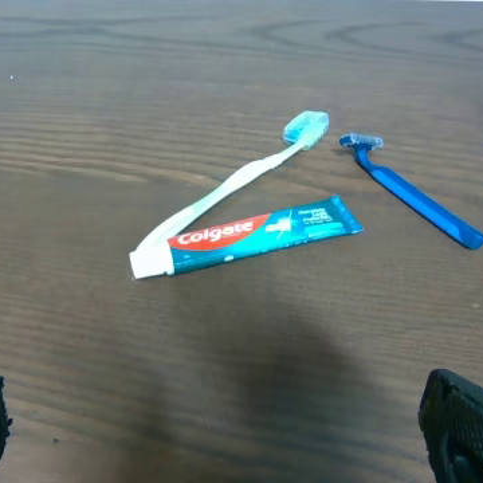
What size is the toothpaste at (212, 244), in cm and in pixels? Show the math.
Actual span ≈ 14.2 cm
Opposite edges: (132, 263), (349, 213)
Span in pixels = √((349 - 132)² + (263 - 213)²) = 223 px
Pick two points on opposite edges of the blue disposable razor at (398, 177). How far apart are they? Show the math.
Actual span ≈ 11.7 cm
Opposite edges: (350, 133), (475, 249)
Span in pixels = √((475 - 350)² + (249 - 133)²) = 171 px
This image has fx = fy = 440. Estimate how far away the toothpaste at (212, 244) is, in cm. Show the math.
Depth = focal length × actual span / span in pixels = 440 × 14.2 / 223 = 28.0 cm
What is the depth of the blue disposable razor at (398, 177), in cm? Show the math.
Depth = focal length × actual span / span in pixels = 440 × 11.7 / 171 = 30.1 cm
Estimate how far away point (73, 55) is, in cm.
45.4
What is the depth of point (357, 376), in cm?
22.2
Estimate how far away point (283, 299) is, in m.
0.252
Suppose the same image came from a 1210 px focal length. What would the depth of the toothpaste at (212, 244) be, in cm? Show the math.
Depth = focal length × actual span / span in pixels = 1210 × 14.2 / 223 = 77.0 cm
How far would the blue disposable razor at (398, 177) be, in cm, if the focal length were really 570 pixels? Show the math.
Depth = focal length × actual span / span in pixels = 570 × 11.7 / 171 = 39.0 cm
